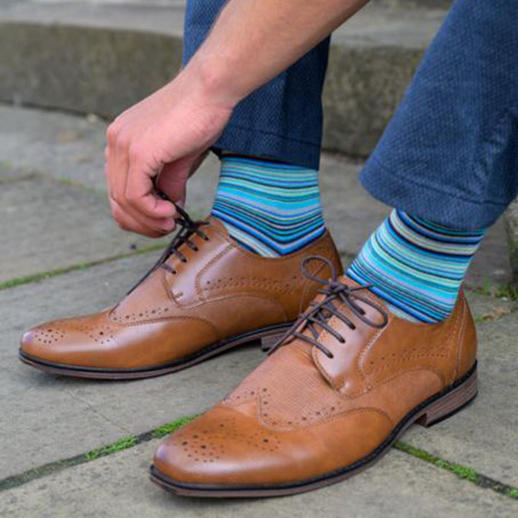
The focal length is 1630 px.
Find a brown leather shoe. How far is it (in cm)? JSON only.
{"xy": [324, 401], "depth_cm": 124.0}
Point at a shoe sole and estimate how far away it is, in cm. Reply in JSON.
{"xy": [417, 414], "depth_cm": 128.5}
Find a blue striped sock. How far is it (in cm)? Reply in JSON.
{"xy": [416, 265], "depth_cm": 127.3}
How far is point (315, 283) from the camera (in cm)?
149.0
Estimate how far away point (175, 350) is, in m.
1.42
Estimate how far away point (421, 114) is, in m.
1.17
